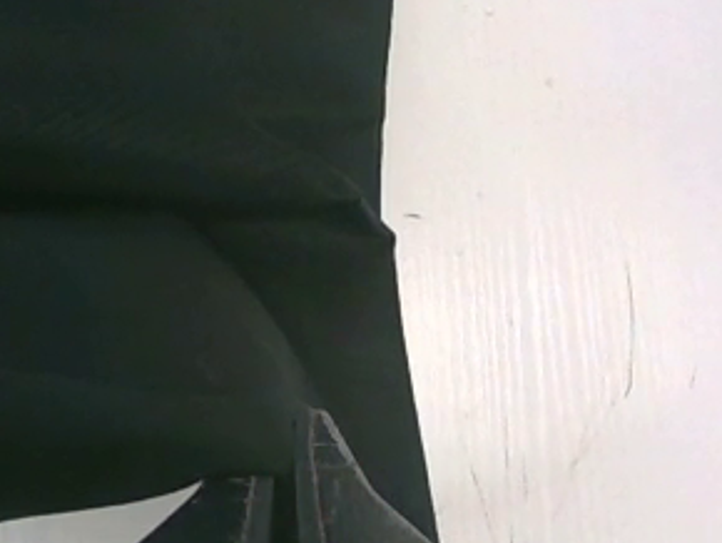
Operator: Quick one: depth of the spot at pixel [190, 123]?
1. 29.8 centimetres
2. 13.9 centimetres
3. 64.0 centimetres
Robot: 1.
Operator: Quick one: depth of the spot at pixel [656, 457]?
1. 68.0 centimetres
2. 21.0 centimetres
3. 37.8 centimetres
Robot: 3.
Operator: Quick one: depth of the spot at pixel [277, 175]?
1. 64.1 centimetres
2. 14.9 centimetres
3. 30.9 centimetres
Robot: 3.
